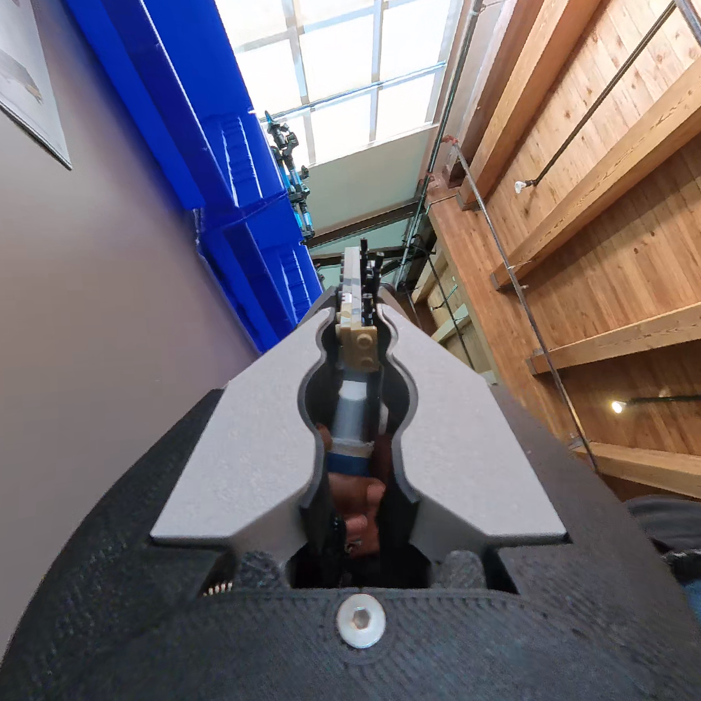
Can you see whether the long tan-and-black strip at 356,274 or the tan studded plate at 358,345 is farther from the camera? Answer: The long tan-and-black strip.
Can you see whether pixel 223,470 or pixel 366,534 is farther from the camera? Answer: Pixel 366,534.
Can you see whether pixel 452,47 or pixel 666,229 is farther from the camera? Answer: Pixel 452,47.
